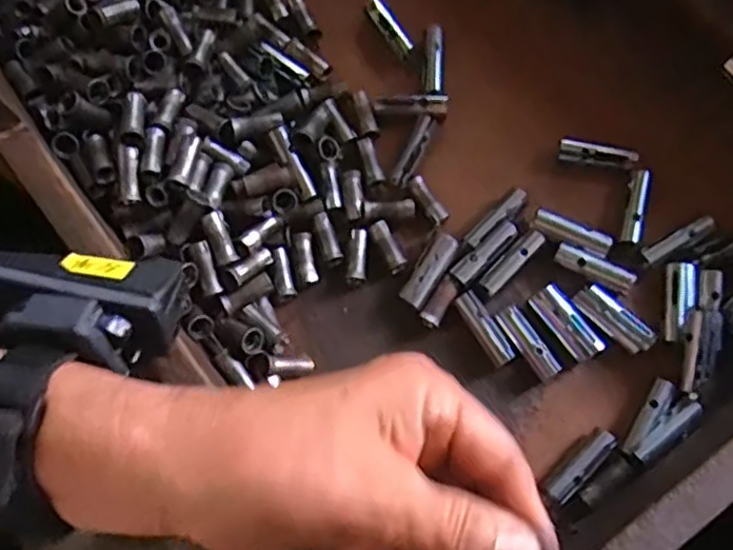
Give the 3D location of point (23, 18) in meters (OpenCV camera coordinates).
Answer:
(-0.176, -0.132, 0.361)

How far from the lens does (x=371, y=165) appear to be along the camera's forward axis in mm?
344

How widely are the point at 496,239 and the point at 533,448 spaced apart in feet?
0.318

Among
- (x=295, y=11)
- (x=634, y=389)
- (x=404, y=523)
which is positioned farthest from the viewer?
(x=295, y=11)

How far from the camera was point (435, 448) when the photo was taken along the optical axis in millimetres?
225

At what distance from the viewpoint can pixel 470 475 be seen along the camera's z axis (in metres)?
0.228

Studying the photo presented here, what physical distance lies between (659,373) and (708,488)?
0.213 feet

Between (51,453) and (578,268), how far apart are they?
9.04 inches

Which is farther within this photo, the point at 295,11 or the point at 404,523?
the point at 295,11

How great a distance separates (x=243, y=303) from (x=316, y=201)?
0.062 meters

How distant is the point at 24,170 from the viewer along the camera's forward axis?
30.6cm

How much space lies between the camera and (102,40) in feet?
1.118

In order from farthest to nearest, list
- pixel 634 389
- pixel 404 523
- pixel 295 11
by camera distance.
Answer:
pixel 295 11 > pixel 634 389 > pixel 404 523

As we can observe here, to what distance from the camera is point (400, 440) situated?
219 millimetres

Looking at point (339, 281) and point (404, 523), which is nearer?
point (404, 523)

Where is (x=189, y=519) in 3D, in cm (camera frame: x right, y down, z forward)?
(-5.4, 7.4, 21.3)

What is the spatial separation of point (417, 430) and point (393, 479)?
0.73 inches

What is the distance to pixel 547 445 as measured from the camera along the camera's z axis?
0.317m

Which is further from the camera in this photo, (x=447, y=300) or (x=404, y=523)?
(x=447, y=300)

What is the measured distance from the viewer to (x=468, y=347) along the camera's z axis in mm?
331

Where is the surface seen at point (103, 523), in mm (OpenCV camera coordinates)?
(-86, 81, 230)

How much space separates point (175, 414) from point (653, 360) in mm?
211

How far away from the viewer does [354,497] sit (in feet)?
0.670
